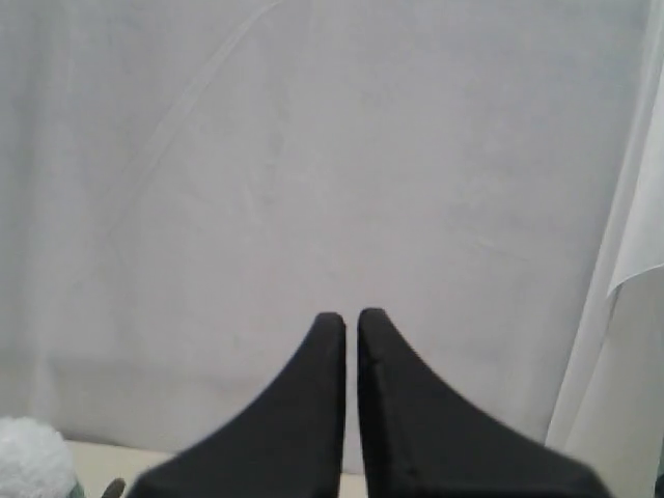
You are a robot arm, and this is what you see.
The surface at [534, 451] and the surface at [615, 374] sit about 79 centimetres from each other.
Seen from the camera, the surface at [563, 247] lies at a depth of 72 centimetres.
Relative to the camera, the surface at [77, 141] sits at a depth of 71 centimetres.
